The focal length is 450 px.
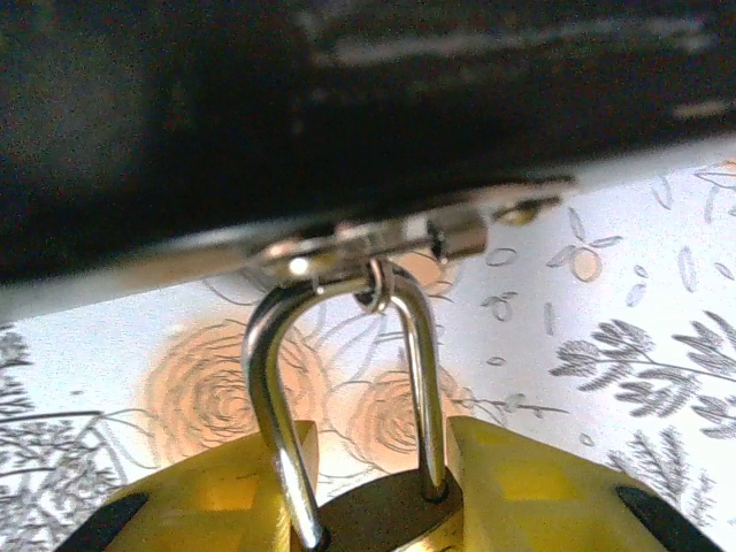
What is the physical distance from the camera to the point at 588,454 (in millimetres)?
124

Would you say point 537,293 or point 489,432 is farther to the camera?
point 537,293

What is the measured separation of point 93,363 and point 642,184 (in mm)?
150

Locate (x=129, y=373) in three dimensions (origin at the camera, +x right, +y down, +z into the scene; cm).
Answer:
(-5.4, 2.1, 9.9)

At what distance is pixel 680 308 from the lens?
0.131 meters

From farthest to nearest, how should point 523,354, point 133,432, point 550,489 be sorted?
point 523,354 > point 133,432 > point 550,489

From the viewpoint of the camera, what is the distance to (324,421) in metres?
0.108

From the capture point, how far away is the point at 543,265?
4.78 inches

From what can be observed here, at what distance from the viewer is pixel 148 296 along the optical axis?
100mm

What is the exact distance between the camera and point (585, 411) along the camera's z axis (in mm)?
124

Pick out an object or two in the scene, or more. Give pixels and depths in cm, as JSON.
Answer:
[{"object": "padlock", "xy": [380, 518], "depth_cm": 7.7}]

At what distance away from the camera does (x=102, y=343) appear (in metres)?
0.098

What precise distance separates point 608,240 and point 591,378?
0.039 m

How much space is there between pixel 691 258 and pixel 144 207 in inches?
5.83

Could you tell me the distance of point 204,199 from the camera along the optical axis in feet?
0.136

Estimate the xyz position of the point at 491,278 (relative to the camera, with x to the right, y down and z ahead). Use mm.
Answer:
(32, 1, 118)

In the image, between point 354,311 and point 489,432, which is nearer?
point 489,432

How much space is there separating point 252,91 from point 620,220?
0.392 ft
